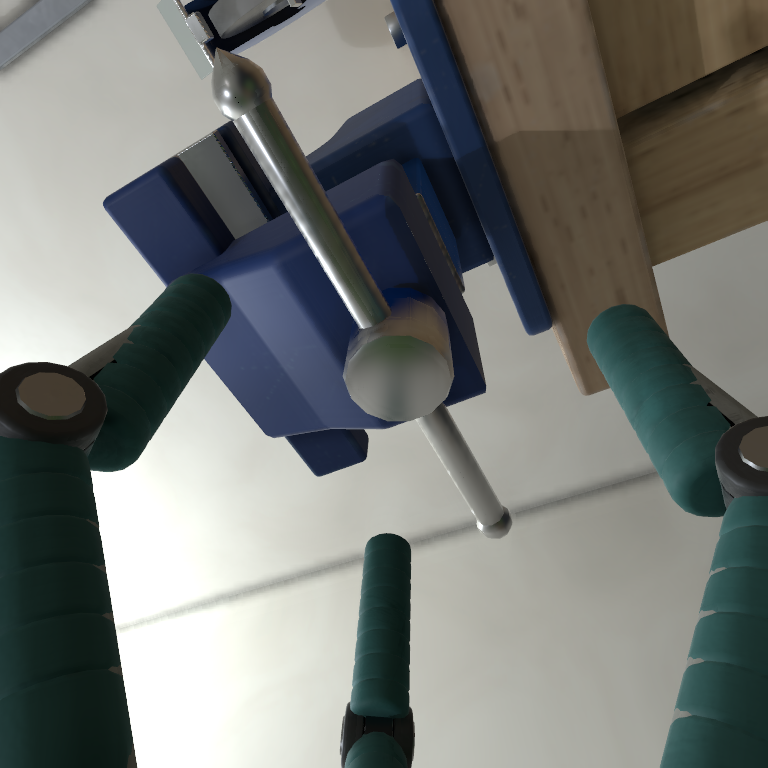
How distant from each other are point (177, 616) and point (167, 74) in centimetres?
138.6

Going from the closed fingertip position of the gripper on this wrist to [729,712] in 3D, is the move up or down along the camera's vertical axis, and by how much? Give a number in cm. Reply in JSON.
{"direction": "down", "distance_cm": 2.4}

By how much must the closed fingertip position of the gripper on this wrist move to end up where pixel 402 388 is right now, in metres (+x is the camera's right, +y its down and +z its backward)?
(0.001, -0.007, -0.013)

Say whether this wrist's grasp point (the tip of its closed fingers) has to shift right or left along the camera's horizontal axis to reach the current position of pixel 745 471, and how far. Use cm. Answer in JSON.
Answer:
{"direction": "right", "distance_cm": 4.3}

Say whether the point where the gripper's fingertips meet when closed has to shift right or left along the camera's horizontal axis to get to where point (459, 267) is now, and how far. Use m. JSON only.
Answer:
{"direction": "right", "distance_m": 0.027}

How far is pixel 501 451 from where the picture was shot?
1155 mm

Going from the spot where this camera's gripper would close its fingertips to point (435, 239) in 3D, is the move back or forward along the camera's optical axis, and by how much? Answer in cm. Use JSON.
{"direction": "forward", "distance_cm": 6.8}

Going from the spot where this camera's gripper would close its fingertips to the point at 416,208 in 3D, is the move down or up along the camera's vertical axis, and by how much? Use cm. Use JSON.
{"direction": "up", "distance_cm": 6.7}

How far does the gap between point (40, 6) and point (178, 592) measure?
4.429 ft

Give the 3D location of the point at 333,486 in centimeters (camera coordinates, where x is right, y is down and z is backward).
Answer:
(-11.7, 23.7, -123.8)

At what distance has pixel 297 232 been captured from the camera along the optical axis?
0.158 m

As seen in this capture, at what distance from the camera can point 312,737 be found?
107.3 cm

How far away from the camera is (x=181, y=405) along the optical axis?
1119 mm

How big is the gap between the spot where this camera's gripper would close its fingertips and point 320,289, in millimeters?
54

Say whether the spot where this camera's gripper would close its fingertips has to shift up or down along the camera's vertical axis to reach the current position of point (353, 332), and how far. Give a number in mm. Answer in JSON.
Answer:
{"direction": "up", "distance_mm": 22}

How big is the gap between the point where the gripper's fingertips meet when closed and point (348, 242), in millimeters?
45

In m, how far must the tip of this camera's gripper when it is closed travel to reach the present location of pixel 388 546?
0.046

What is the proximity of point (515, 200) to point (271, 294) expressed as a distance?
12.5 centimetres

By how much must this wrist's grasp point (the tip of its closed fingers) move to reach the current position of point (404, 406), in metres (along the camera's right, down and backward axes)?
(0.002, -0.002, -0.017)

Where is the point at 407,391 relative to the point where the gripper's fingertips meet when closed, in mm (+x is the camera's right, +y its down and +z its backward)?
(2, -6, -14)
